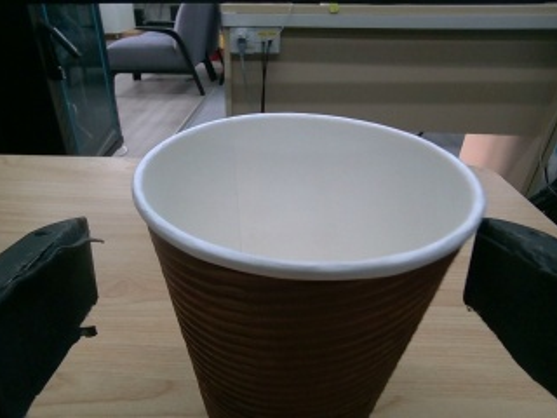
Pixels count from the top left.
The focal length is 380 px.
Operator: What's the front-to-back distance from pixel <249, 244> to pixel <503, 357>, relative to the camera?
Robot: 40 millimetres
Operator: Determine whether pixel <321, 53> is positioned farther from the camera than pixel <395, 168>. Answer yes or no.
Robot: yes
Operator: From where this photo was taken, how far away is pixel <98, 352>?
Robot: 174 millimetres
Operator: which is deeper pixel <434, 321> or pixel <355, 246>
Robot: pixel <434, 321>
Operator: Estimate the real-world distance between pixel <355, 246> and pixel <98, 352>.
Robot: 131 millimetres
